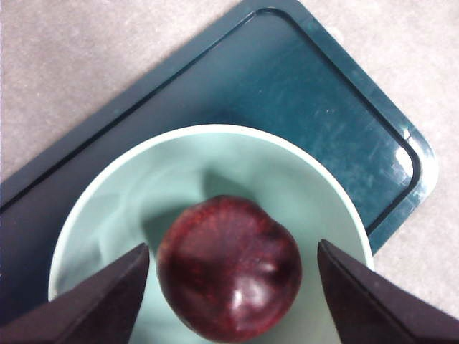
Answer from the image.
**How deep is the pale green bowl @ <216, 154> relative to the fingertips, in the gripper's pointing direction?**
approximately 4.1 centimeters

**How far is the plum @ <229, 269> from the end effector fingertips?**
approximately 0.8 centimeters

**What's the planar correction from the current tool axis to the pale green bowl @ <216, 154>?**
1.0 centimeters left, 2.5 centimeters up

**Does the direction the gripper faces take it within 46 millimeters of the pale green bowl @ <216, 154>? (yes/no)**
yes

